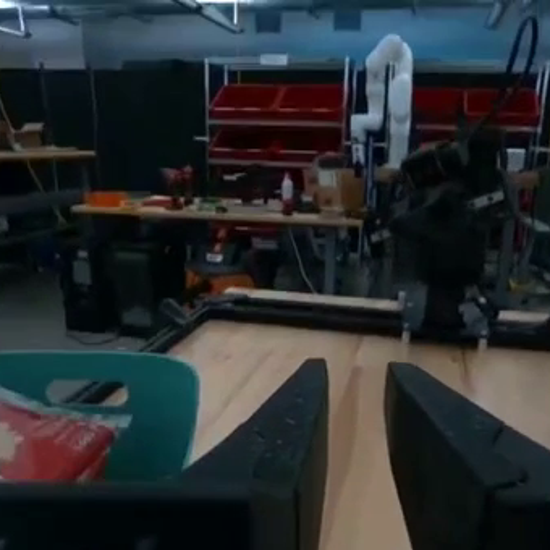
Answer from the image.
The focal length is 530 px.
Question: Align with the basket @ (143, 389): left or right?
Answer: left

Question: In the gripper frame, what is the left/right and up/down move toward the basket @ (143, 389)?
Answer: 0.141 m to the left, 0.145 m down

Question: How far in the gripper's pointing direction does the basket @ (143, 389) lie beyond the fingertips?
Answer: about 0.249 m

